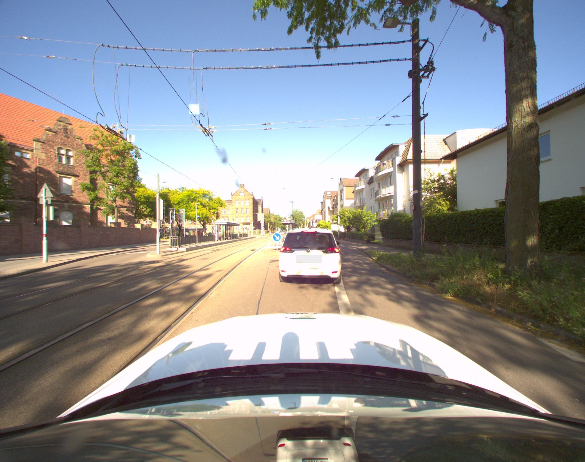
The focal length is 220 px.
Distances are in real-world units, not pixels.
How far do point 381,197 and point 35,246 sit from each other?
3222 centimetres

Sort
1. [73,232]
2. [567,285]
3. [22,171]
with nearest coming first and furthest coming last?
1. [567,285]
2. [73,232]
3. [22,171]

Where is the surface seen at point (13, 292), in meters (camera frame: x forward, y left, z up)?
(6.14, 7.94, -1.72)

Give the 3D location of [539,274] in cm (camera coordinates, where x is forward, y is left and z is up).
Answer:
(425, -472, -86)

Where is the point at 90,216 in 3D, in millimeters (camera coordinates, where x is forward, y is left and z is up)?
(33271, 31362, 1984)

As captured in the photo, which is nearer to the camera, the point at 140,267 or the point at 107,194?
the point at 140,267

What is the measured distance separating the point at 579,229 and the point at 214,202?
61296 millimetres

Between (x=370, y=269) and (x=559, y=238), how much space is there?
18.4ft

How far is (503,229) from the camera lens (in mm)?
4796

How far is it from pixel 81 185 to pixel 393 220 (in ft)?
125

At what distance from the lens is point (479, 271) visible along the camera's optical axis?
5227 mm

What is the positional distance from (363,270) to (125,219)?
43.0m

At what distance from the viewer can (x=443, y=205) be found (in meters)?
16.4

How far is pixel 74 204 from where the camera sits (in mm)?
31302

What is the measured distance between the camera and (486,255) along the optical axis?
227 inches

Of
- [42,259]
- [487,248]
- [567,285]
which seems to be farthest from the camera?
[42,259]

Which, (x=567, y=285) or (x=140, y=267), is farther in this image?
(x=140, y=267)

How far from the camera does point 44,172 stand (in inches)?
1137

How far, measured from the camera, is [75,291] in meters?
6.08

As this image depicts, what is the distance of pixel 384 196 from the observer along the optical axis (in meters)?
27.3

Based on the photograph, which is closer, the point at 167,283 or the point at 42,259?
the point at 167,283

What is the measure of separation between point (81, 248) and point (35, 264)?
11.4 metres

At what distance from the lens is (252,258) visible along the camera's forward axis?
1228cm
